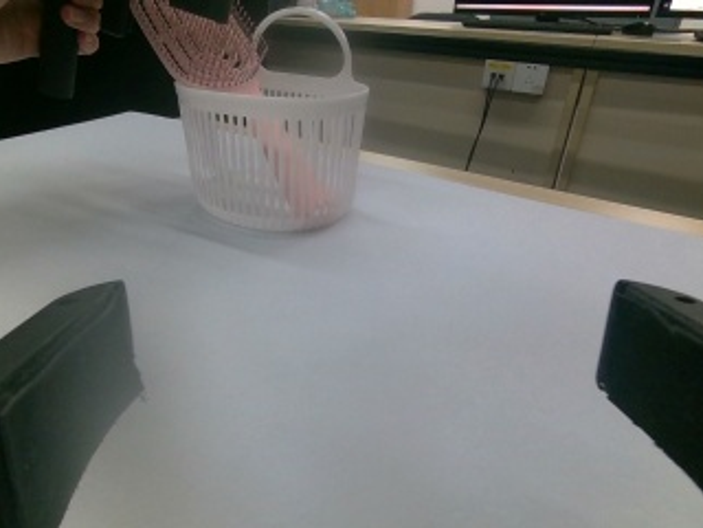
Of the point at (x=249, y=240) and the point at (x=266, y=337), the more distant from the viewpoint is the point at (x=249, y=240).
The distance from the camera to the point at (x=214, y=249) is 314 millimeters.
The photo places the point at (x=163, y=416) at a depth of 190 millimeters.
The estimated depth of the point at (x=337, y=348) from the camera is 234 millimeters.
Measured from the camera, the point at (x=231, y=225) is 345 millimeters away.
